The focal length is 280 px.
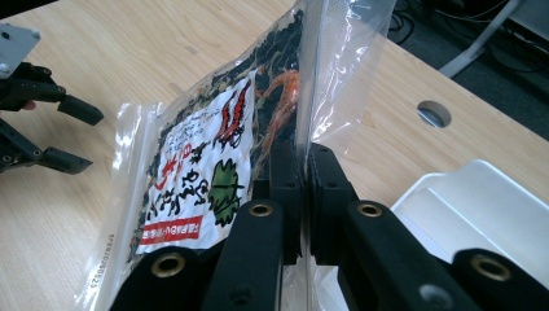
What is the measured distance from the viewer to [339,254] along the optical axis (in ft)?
0.26

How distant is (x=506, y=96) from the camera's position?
1297mm

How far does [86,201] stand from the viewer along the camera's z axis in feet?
0.97

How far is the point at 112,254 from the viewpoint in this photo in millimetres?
273

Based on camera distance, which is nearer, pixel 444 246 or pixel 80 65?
pixel 444 246

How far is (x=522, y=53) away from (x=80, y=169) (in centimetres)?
197.3

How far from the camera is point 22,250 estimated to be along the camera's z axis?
268 millimetres

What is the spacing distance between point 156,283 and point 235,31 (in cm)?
45.9

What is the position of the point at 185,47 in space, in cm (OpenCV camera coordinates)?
(-13.4, -16.4, 42.5)

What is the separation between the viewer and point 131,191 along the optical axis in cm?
30.6

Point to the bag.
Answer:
[214,169]

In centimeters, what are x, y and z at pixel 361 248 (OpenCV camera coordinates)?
(2.0, 2.1, 6.3)

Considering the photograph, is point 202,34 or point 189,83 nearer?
point 189,83

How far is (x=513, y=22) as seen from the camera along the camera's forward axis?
144.7 cm

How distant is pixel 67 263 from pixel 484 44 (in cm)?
176.3

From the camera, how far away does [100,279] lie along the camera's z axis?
262 millimetres

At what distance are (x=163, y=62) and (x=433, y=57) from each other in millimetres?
1429

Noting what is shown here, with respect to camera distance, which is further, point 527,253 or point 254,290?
point 527,253
